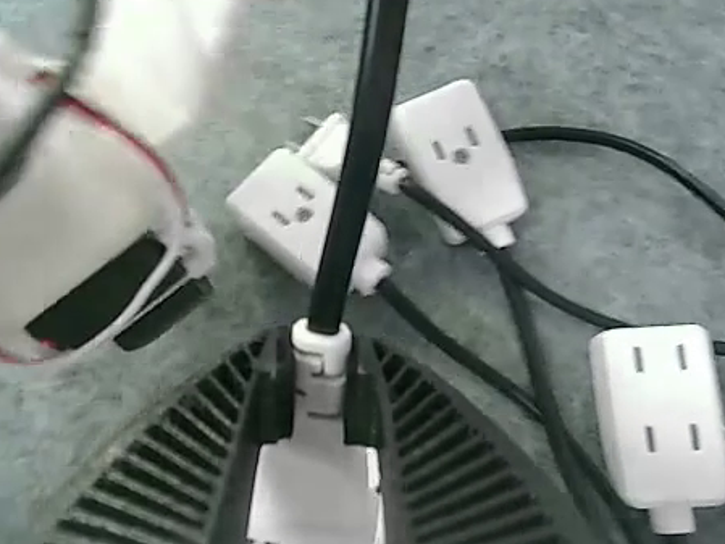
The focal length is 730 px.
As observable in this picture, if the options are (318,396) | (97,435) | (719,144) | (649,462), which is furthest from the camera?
(719,144)

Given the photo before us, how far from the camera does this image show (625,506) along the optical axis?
0.213 metres

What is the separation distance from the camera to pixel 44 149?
0.132m

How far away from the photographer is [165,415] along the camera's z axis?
0.104 meters

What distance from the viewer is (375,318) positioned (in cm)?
24.3

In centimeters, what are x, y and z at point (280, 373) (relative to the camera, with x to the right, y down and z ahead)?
(-1.3, 1.6, 11.7)

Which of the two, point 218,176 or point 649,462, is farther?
point 218,176

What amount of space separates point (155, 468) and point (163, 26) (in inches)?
3.33

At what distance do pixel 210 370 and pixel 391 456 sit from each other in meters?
0.032

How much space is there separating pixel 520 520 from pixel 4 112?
0.344 ft

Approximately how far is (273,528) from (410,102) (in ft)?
0.489

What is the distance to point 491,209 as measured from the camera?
0.235 m

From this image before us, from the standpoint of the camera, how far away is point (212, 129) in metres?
0.275

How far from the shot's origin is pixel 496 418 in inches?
9.01

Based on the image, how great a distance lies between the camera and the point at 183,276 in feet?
0.535

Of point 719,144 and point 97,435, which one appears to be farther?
point 719,144

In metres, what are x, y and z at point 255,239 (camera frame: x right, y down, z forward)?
(-0.036, -0.011, 0.242)

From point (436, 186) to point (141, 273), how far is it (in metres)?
0.113

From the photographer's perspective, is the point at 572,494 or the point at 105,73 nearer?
the point at 105,73

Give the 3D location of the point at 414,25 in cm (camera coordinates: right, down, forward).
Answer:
(2.1, -10.0, 28.9)

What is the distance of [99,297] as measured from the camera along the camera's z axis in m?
0.149

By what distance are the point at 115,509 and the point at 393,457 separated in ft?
0.117

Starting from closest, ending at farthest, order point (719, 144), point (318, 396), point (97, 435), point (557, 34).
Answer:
point (318, 396)
point (97, 435)
point (719, 144)
point (557, 34)
